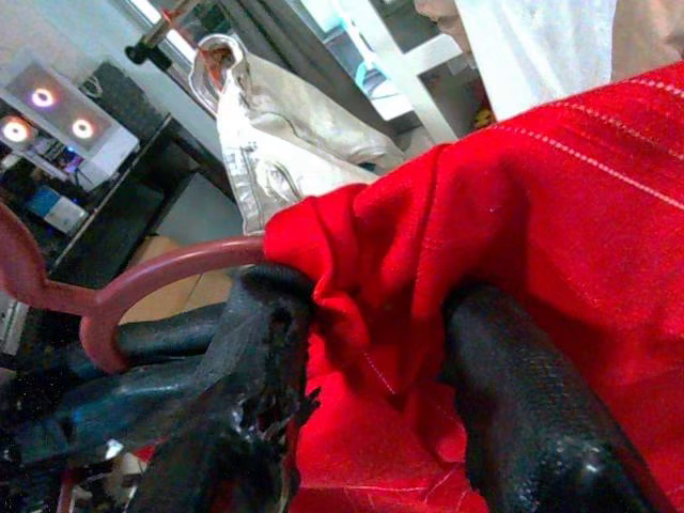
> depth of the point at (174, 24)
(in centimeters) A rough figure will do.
Around 59 centimeters.
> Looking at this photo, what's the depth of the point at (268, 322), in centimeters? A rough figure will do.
Around 7 centimeters.
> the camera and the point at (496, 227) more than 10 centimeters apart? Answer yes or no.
No.
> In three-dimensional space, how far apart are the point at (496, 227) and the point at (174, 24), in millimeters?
Around 661 millimeters.
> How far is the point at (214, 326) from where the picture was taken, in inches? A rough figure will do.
Around 5 inches.
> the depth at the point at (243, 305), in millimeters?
Around 77 millimeters.
